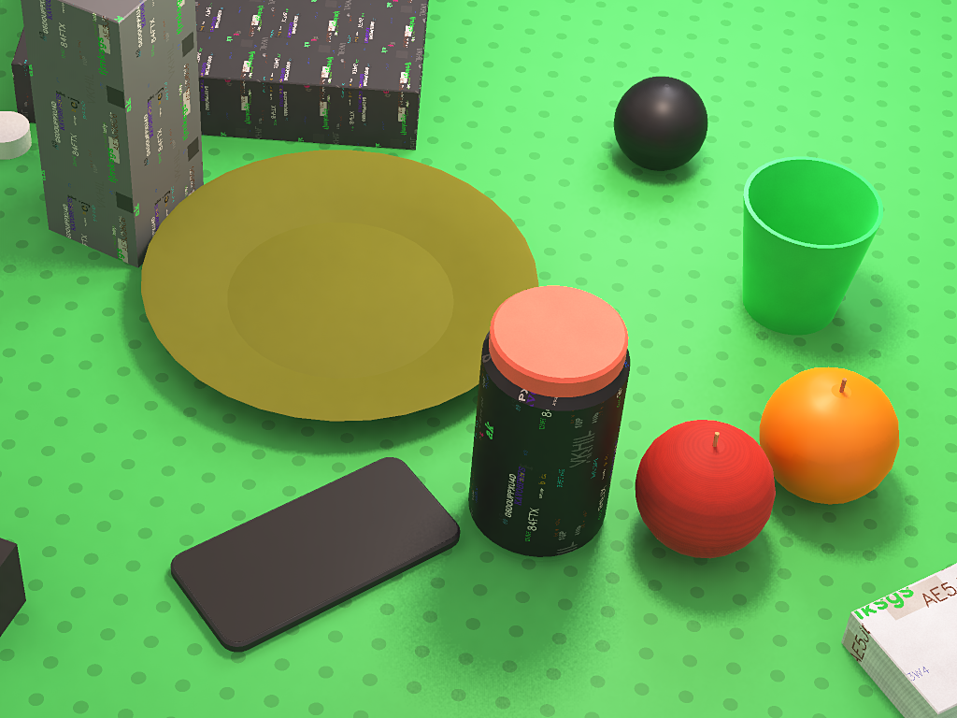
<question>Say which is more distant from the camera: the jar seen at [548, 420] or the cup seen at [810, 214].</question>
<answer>cup</answer>
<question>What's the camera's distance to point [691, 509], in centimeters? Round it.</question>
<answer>111</answer>
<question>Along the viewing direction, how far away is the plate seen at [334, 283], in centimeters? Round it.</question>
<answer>130</answer>
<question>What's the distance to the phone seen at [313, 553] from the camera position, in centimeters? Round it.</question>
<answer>113</answer>
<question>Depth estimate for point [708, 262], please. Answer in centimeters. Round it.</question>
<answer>134</answer>
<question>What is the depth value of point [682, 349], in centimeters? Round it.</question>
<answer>128</answer>
